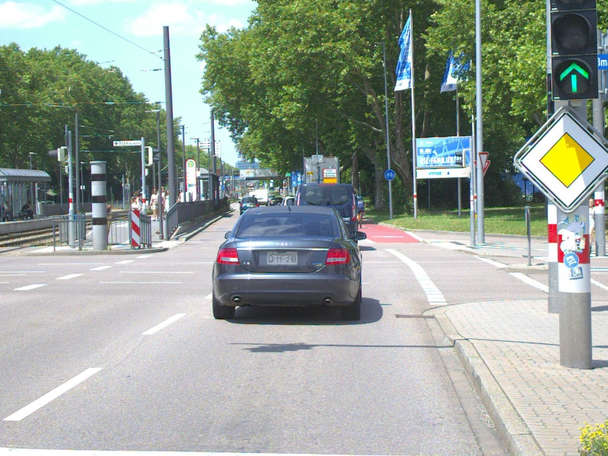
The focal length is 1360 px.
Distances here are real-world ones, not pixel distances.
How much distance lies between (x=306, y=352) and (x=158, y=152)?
31.7m

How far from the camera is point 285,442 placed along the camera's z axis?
28.6 feet

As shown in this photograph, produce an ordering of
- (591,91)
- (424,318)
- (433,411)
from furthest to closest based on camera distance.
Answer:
(591,91) → (424,318) → (433,411)

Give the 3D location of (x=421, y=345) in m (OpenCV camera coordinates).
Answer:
(1.24, 1.23, 14.32)

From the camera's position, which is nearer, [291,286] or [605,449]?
[605,449]

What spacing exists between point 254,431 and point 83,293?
42.5 feet

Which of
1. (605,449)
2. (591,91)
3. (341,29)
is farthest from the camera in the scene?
(341,29)

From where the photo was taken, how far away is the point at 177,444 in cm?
854

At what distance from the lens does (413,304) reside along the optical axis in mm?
19475

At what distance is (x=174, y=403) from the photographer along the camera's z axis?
1026 centimetres

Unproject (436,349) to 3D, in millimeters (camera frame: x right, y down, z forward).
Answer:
(1360, 1242, 13952)

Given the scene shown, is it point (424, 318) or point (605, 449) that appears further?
point (424, 318)

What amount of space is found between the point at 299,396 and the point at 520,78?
44838 mm

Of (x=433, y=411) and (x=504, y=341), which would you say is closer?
(x=433, y=411)

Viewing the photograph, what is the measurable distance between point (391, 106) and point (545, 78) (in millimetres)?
24496

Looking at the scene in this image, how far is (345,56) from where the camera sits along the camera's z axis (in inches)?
2912

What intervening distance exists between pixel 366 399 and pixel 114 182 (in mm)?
27856

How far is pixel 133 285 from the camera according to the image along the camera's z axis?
23.6 metres

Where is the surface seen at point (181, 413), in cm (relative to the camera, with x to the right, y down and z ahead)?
(-88, 133, 981)

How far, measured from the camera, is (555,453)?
25.3 feet

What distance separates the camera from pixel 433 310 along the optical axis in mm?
18768

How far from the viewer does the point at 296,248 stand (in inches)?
623

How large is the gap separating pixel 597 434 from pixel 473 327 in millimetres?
8741
